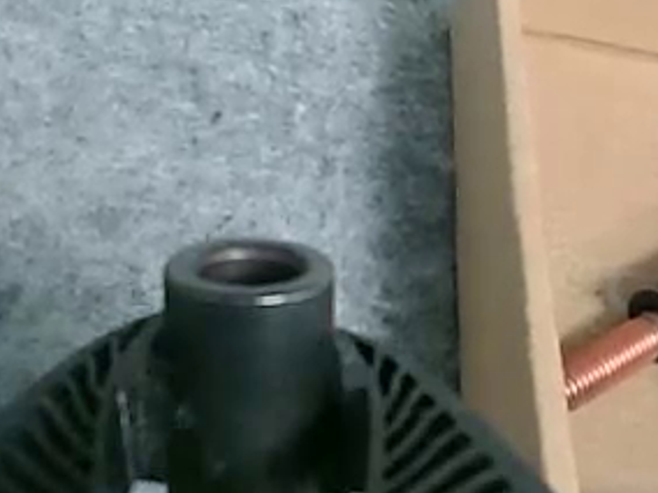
Which is nearest the camera out of pixel (306, 42) and the dark sleeve at (244, 440)? -> dark sleeve at (244, 440)
Tell me if pixel (126, 68) is nearer to the camera than 0.6 metres. Return a boolean. -> True
Measure the dark sleeve at (244, 440) to pixel (126, 68), straight line. Answer in m. A rough figure will do. -> 0.15
Along the viewing direction, how far away is pixel (200, 403), in m? A rough figure will do. -> 0.11
Need the closer of pixel (508, 285) and pixel (415, 297) to the camera. -> pixel (508, 285)
